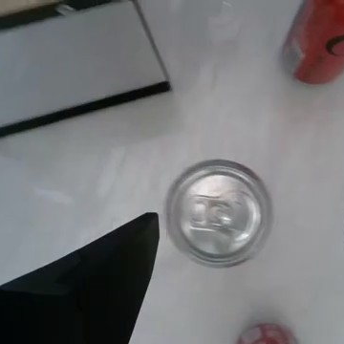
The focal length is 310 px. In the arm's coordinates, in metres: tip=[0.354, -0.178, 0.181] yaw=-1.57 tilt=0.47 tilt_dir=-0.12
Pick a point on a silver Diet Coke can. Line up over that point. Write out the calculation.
Silver Diet Coke can: at (219, 211)
Going straight down, the gripper lands at: (226, 223)
Offset right in the picture ≈ -0.004 m
Offset up in the picture ≈ 0.007 m
Picture right, in the arm's axes = (cos(yaw), sin(yaw)) = (cos(-1.57), sin(-1.57)) = (0.001, -1.000)
Picture up, in the arm's axes = (-sin(yaw), cos(yaw)) = (1.000, 0.001)
Move = offset right × picture right + offset up × picture up = -0.004 × (0.001, -1.000) + 0.007 × (1.000, 0.001) = (0.007, 0.004) m
Goal = tip + move = (0.354, -0.178) + (0.007, 0.004) = (0.361, -0.174) m
Distance to move = √(0.007² + 0.004²) = 0.008 m
Lined up to begin with (within 0.02 m)? 0.008 < 0.02, so yes
